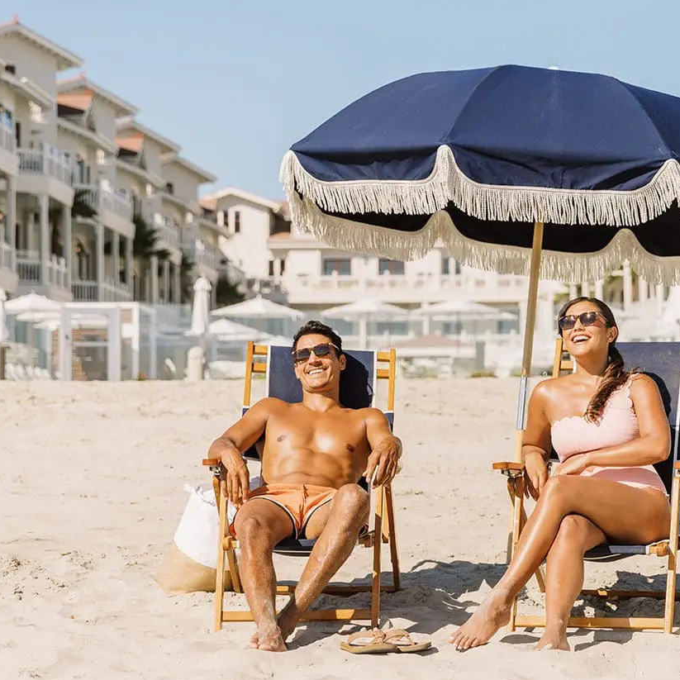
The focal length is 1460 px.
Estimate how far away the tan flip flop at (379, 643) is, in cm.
539.1
